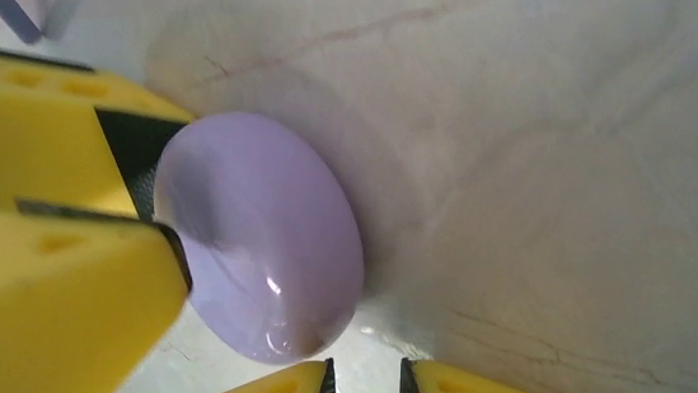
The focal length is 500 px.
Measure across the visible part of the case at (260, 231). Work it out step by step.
Actual size: about 4.7 cm
Endpoints: (212, 116), (313, 355)
Size in pixels = sqrt((313 - 212)^2 + (355 - 116)^2) = 259 px
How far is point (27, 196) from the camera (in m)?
0.106
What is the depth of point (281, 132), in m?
0.088
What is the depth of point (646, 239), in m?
0.060
